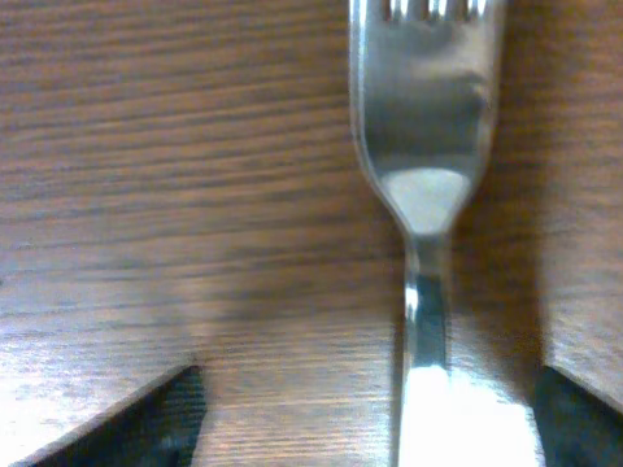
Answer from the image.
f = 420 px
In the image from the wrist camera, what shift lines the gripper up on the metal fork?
Right: 10 mm / up: 71 mm.

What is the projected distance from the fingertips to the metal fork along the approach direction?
Roughly 8 mm.

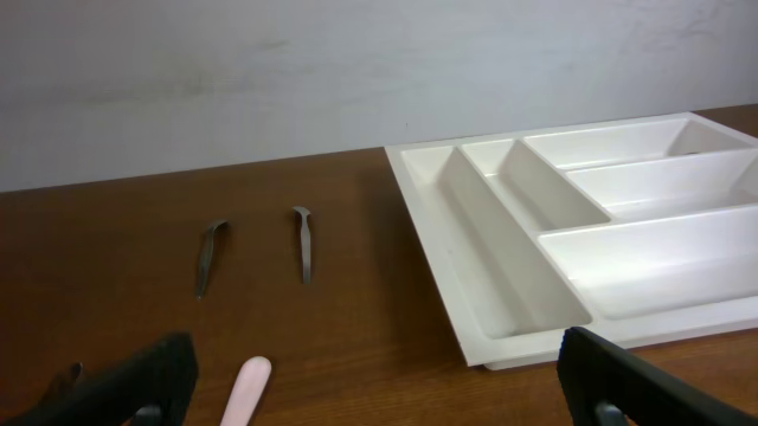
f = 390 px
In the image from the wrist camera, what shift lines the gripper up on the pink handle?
Left: 90 mm / down: 151 mm.

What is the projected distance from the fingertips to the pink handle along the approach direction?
Roughly 129 mm.

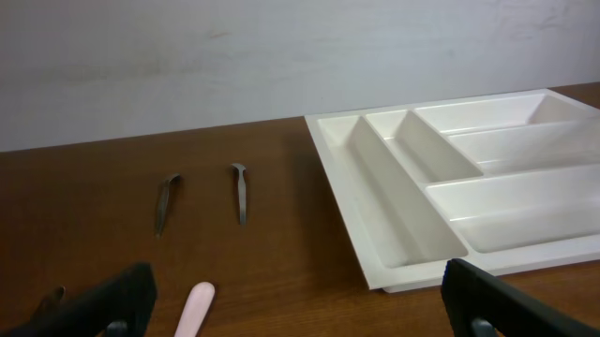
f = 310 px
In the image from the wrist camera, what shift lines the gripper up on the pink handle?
Left: 91 mm / down: 152 mm.

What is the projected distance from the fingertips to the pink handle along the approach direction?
Roughly 125 mm.

